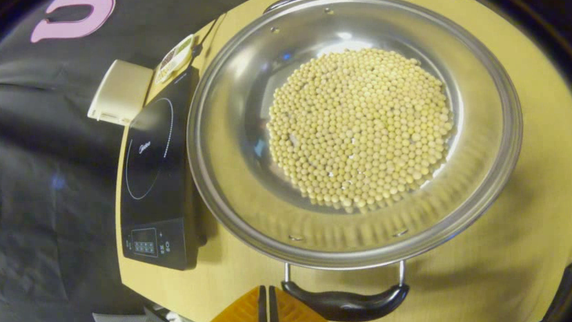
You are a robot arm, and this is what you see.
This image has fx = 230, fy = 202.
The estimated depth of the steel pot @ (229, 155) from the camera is 23.0 cm.
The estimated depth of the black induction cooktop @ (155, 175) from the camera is 30.3 cm.
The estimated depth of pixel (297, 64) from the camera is 25.1 cm.
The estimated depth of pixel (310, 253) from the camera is 13.6 cm.
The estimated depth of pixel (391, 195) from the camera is 16.7 cm.
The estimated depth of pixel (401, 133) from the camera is 17.8 cm.
